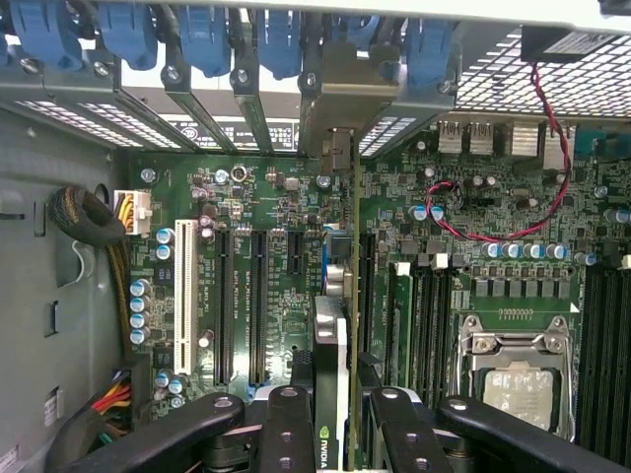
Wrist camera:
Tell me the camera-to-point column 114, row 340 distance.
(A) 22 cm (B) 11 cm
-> A
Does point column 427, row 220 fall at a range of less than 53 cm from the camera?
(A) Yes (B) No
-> A
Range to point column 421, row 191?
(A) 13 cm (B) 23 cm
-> B
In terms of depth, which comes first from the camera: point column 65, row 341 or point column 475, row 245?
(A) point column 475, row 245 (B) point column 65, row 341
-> B
